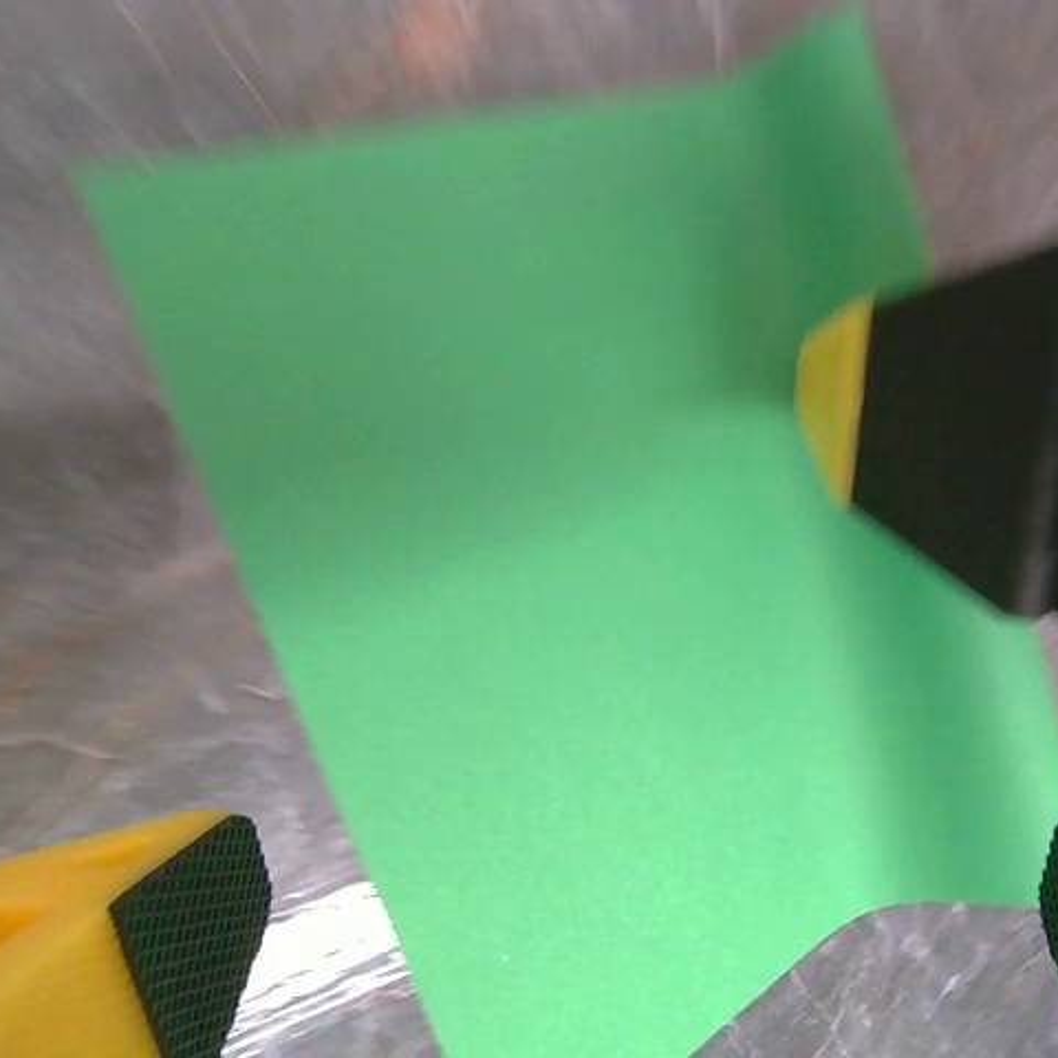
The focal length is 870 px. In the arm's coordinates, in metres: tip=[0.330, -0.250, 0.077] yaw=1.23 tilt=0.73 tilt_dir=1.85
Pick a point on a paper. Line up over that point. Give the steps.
Paper: pixel (587, 574)
Where the gripper would land: (427, 722)
Error right in the picture ≈ 0.032 m
Error up in the picture ≈ 0.024 m
Picture right, in the arm's axes = (cos(yaw), sin(yaw)) = (cos(1.23), sin(1.23)) = (0.334, 0.942)
Picture up, in the arm's axes = (-sin(yaw), cos(yaw)) = (-0.942, 0.334)
Move = error right · picture right + error up · picture up = 0.032 · (0.334, 0.942) + 0.024 · (-0.942, 0.334) = (-0.012, 0.038) m
Goal = tip + move = (0.330, -0.250) + (-0.012, 0.038) = (0.318, -0.212) m
Distance to move = √((-0.012)² + 0.038²) = 0.040 m
Lined up before moving (within 0.02 m)? 0.040 ≥ 0.02, so no
